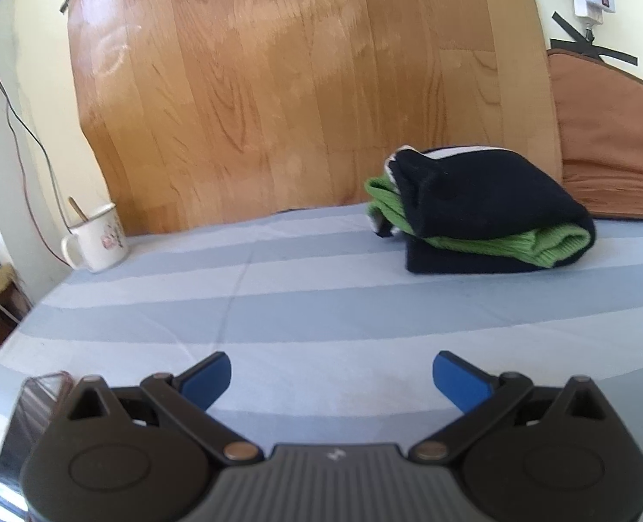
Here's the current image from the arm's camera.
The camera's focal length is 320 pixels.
The nearer to the camera, of the white enamel mug at pixel x=96, y=240 and the spot at x=233, y=273, is the spot at x=233, y=273.
The straight-line distance between the folded dark navy garment at pixel x=479, y=199 and the wooden board at pixel x=307, y=100 is 29.1 centimeters.
Of the wooden board at pixel x=307, y=100 and the folded dark navy garment at pixel x=479, y=199, the lower depth value goes to the folded dark navy garment.
Of the spot at x=180, y=425 and the spot at x=146, y=248, the one sitting further away is the spot at x=146, y=248.
In this image, the depth of the spot at x=443, y=190 is roughly 24.2 centimeters.
The segment joining the spot at x=233, y=273 and the white enamel mug at pixel x=96, y=240 has a length of 25.4 centimeters.
